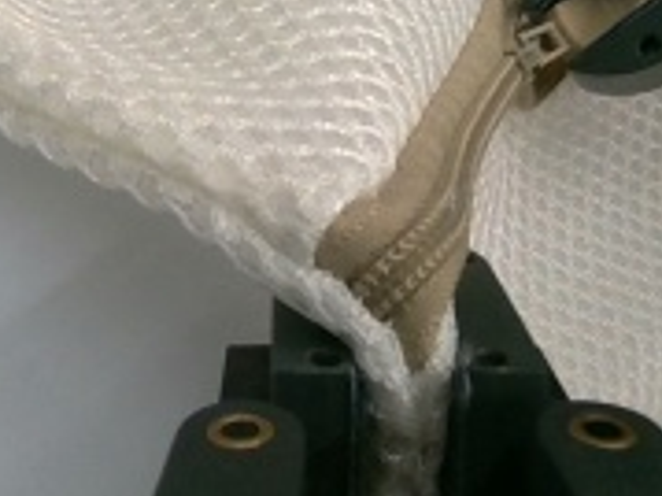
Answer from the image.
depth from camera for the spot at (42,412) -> ~101 millimeters.
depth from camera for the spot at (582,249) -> ~128 millimeters.
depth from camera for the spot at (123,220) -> ~112 millimeters.
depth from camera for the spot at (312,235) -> ~80 millimeters.
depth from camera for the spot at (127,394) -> ~106 millimeters.
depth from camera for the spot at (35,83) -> ~88 millimeters.
